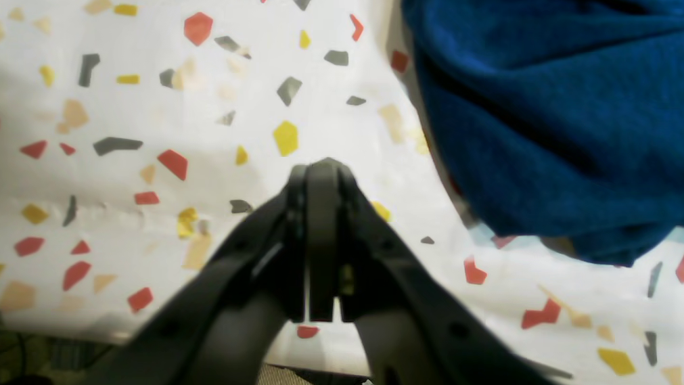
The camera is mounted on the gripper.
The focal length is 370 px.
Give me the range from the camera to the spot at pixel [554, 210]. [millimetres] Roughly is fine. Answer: 145 millimeters
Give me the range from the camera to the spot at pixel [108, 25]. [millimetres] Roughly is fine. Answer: 155 millimeters
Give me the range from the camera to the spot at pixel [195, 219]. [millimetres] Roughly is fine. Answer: 150 millimeters
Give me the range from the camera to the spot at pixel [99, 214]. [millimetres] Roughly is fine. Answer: 145 millimeters
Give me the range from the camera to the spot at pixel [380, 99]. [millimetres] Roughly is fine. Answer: 162 millimeters
